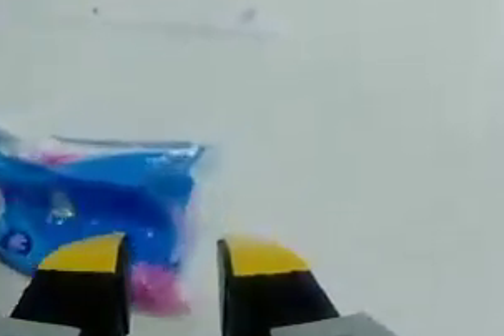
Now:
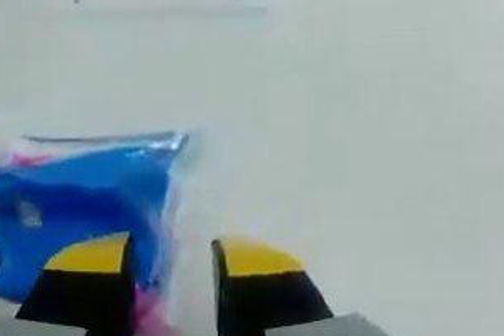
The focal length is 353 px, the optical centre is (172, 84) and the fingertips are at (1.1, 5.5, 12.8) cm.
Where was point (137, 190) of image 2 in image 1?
[161, 189]
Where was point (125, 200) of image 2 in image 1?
[150, 198]
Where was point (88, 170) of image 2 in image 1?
[116, 170]
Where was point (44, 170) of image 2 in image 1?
[74, 167]
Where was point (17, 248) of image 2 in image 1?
[47, 235]
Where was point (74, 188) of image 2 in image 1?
[104, 185]
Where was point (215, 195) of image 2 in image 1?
[227, 198]
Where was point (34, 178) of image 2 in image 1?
[67, 174]
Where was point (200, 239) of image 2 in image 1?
[214, 235]
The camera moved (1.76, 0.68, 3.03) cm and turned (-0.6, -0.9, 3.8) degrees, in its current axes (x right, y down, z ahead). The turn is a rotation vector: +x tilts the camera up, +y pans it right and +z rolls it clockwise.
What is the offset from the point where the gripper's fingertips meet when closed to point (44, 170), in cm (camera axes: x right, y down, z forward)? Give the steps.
In image 1: (74, 167)
Lens distortion: too large to triangulate
Estimated depth ≈ 15.3 cm
Right of the camera ≈ -5.9 cm
Down from the camera ≈ 4.0 cm
Offset = (right, down, depth) − fingertips = (-5.9, 4.0, 15.3) − (1.1, 5.5, 12.8) = (-7.0, -1.5, 2.5) cm
Is that point where the fingertips would close? no
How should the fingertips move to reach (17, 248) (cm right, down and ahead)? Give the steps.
In image 1: (47, 235)
Lens distortion: too large to triangulate
Estimated depth ≈ 15.5 cm
Right of the camera ≈ -8.0 cm
Down from the camera ≈ 8.4 cm
Offset = (right, down, depth) − fingertips = (-8.0, 8.4, 15.5) − (1.1, 5.5, 12.8) = (-9.1, 2.9, 2.7) cm
Is that point where the fingertips would close? no
